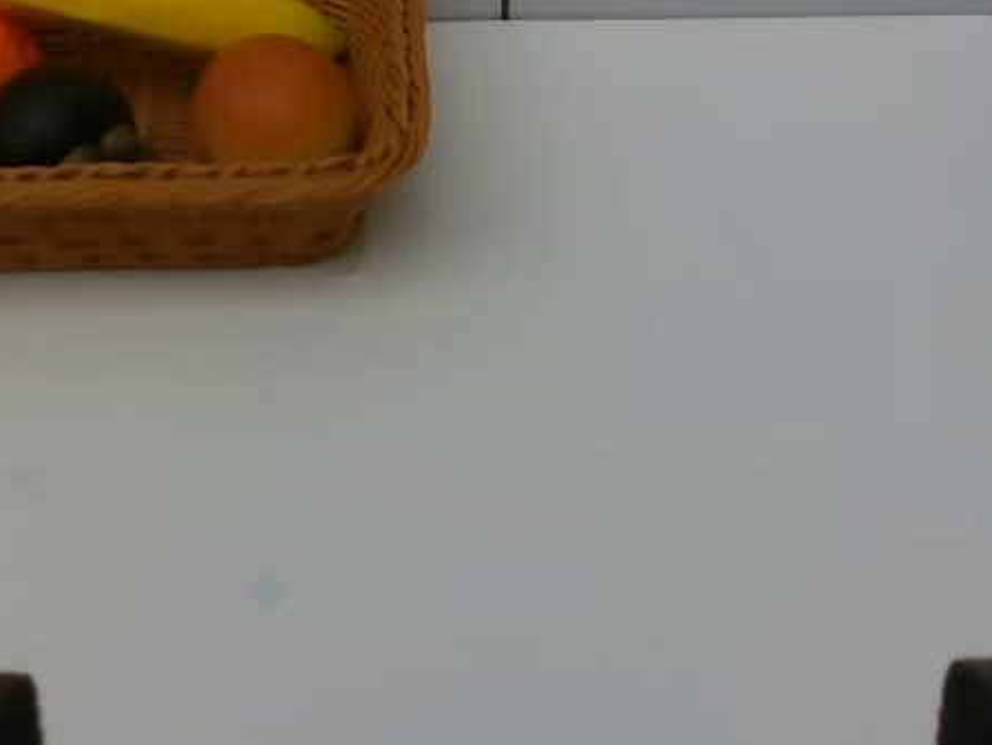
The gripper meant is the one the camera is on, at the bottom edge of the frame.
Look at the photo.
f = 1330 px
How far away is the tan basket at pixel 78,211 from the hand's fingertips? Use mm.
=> 409 millimeters.
